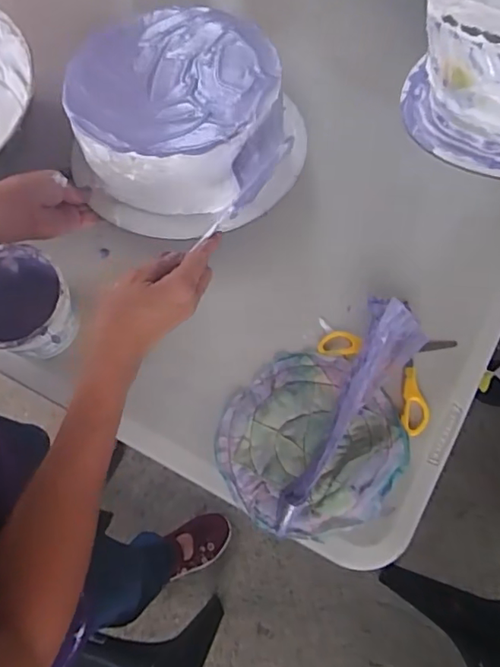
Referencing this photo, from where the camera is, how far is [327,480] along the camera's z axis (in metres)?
0.472

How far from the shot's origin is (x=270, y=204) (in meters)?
0.525

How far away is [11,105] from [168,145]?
0.236 meters

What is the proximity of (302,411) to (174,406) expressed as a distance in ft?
0.393

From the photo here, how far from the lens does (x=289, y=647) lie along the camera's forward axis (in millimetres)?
1050

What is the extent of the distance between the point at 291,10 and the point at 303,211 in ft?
0.875

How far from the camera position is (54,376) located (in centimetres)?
51.7

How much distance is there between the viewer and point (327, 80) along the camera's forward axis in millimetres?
605

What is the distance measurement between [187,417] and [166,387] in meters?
0.038

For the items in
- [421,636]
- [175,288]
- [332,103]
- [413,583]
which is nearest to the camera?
[175,288]

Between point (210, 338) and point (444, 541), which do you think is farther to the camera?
point (444, 541)

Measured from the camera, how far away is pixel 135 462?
3.852 ft

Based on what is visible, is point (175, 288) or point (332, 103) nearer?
point (175, 288)

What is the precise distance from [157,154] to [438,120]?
234 mm

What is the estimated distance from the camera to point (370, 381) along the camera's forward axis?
1.546 ft

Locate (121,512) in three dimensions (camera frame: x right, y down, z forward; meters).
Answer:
(-0.269, 0.375, 1.126)

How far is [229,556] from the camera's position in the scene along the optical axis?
110.4 cm

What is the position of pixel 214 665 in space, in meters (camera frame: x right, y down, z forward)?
(-0.068, 0.639, 1.024)

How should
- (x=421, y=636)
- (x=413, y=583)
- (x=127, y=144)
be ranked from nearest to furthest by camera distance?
(x=127, y=144) → (x=413, y=583) → (x=421, y=636)

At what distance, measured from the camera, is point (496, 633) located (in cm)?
73.0

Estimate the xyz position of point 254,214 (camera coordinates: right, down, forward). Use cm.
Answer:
(0.5, -11.3, 52.1)

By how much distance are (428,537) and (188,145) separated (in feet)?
3.156

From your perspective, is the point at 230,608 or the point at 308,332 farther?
the point at 230,608
